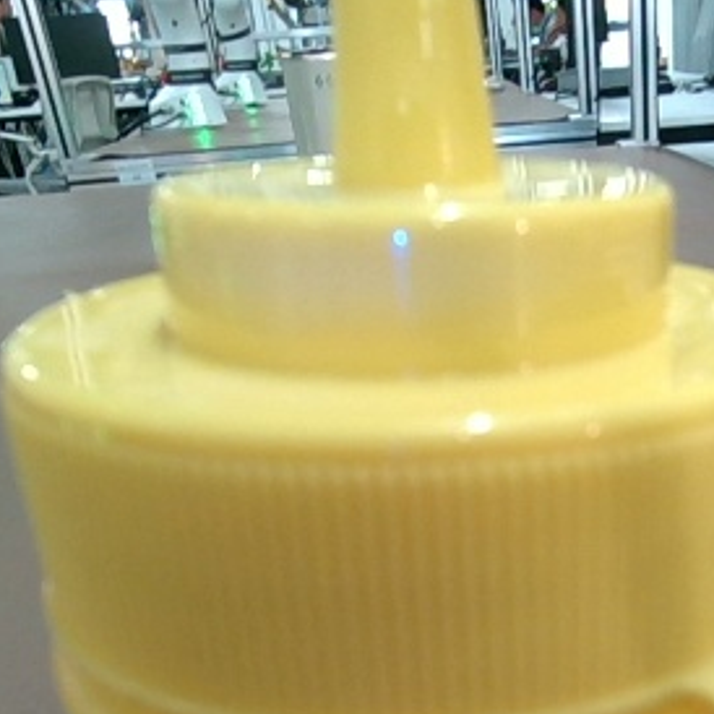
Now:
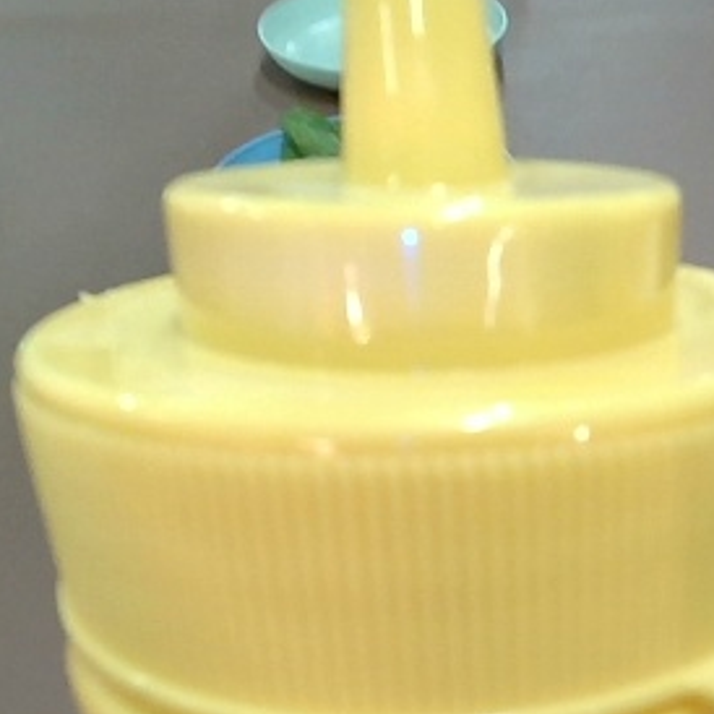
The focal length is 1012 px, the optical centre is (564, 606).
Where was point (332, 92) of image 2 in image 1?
hidden
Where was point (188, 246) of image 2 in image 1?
on the gripper
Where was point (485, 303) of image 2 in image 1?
moved
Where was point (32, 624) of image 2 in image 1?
hidden
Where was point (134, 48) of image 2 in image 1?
hidden
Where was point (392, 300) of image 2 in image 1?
moved
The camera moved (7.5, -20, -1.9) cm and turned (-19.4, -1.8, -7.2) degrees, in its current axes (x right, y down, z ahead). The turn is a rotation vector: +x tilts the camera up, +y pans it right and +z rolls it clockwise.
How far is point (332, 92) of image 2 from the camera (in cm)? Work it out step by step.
Match in image 1: hidden, so can't triangulate
Depth by eye ≈ 77.6 cm
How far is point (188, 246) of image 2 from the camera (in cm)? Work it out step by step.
Match in image 1: it moves with the camera, so can't triangulate
Depth by eye ≈ 7.0 cm
